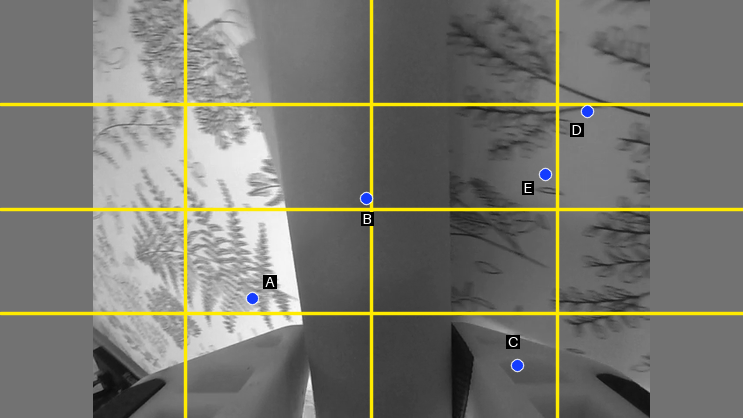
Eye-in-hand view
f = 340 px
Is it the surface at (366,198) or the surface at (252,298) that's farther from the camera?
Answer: The surface at (252,298)
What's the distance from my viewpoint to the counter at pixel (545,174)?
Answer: 3.1 inches
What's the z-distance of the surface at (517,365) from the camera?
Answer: 2.8 inches
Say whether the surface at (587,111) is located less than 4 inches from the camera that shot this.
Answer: Yes
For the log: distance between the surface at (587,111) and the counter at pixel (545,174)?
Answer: 0.6 inches
